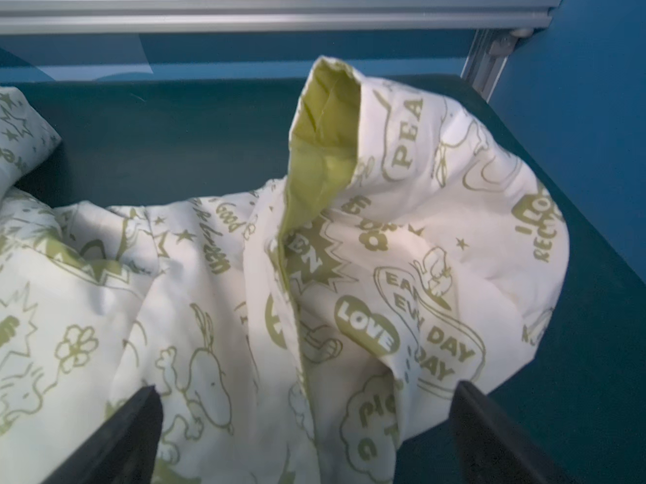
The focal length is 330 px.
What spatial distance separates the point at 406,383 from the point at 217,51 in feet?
1.241

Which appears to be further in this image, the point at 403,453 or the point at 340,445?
the point at 403,453

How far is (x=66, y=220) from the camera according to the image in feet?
0.609

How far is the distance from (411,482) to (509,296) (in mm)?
96

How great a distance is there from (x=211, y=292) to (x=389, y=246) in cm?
10.3

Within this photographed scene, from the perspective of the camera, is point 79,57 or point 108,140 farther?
point 79,57

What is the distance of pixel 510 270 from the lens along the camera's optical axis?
7.29 inches

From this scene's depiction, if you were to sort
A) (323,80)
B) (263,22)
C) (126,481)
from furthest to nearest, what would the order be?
1. (263,22)
2. (323,80)
3. (126,481)

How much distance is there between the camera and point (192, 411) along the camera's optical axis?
12.9 centimetres

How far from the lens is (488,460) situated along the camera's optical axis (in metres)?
0.078

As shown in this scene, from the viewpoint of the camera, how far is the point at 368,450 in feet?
0.437

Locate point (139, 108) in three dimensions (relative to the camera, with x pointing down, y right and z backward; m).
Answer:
(-0.134, -0.197, -0.328)

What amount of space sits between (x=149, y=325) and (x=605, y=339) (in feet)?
0.842

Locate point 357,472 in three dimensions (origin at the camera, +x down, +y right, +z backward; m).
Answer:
(0.078, 0.012, -0.130)

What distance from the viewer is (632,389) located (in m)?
0.202

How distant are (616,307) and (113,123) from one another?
434 millimetres

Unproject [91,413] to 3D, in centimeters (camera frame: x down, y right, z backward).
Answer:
(5.6, -8.1, -11.4)

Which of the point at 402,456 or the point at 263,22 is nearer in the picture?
the point at 402,456

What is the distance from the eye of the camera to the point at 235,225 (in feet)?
0.701

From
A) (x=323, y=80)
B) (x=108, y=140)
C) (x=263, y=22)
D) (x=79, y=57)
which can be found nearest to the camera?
(x=323, y=80)

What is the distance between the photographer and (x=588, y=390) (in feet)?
0.654

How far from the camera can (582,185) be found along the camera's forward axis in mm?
323
